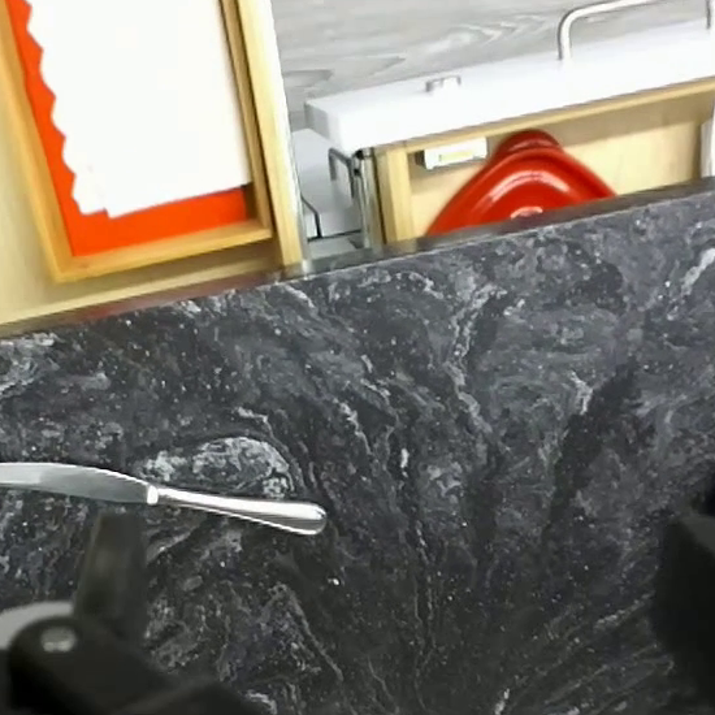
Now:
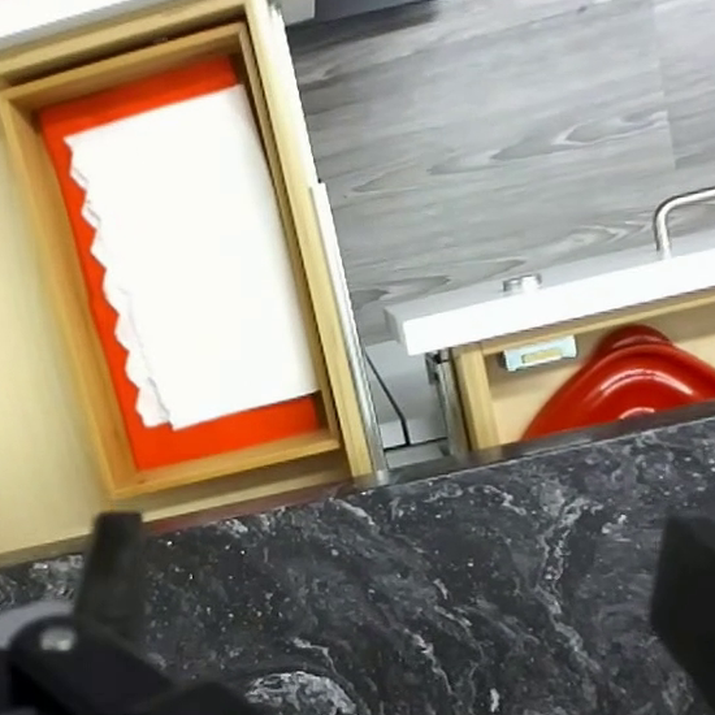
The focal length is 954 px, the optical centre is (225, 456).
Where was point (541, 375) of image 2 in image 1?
[449, 173]
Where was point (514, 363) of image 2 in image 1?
[432, 161]
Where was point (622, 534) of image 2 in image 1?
[519, 317]
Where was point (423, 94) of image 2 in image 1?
out of view
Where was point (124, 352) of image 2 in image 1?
[60, 138]
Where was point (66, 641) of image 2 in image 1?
on the gripper
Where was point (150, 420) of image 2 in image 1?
[86, 208]
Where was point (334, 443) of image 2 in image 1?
[266, 233]
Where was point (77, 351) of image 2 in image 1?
[15, 133]
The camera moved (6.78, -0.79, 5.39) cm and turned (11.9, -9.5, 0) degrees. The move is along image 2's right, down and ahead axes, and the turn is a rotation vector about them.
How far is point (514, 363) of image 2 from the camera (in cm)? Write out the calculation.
In image 1: (432, 161)
Lens distortion: small
Corrected for the turn = (432, 161) rotated by (-11.9, 9.5, 0) degrees = (593, 359)
Parallax in x = 593 - 514 = 79 px
Pixels from centre = 593 - 225 = 368 px
Depth = (focal length * move right - pixels from centre * move ahead) / parallax = (954 * 6.78 - 368 * 5.39) / 79 = (6468.12 - 1983.52) / 79 = 4484.6 / 79 = 56.8 cm
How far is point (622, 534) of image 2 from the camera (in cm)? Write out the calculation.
In image 1: (519, 317)
Lens distortion: small
Corrected for the turn = (519, 317) rotated by (-11.9, 9.5, 0) degrees = (700, 514)
Parallax in x = 700 - 622 = 78 px
Pixels from centre = 700 - 225 = 475 px
Depth = (focal length * move right - pixels from centre * move ahead) / parallax = (954 * 6.78 - 475 * 5.39) / 78 = (6468.12 - 2560.25) / 78 = 3907.87 / 78 = 50.1 cm
